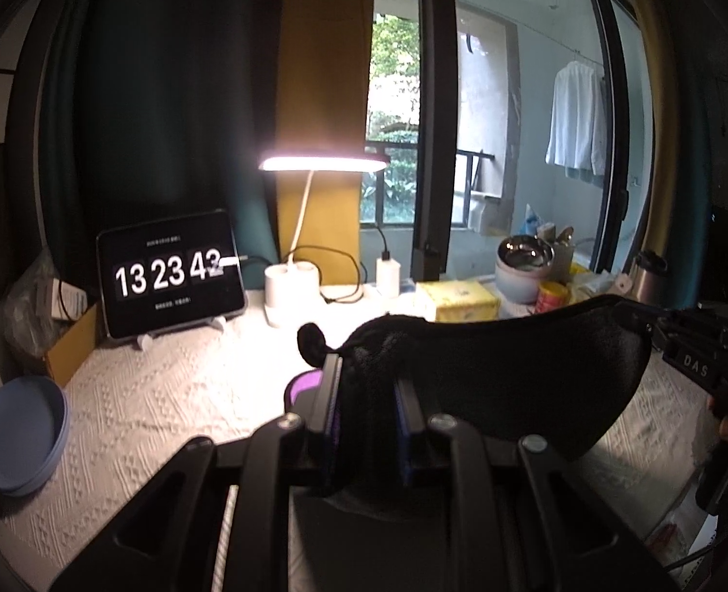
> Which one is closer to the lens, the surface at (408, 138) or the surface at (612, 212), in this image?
Looks like the surface at (612, 212).
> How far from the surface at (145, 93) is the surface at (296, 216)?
About 14.4 in, straight-line.
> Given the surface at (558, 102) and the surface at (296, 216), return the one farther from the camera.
That's the surface at (558, 102).
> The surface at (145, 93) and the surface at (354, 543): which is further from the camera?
The surface at (145, 93).
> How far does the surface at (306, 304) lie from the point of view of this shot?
The camera is 19.3 in from the surface at (306, 304).
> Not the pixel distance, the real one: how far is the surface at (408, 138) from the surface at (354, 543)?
I get 93.0 in.
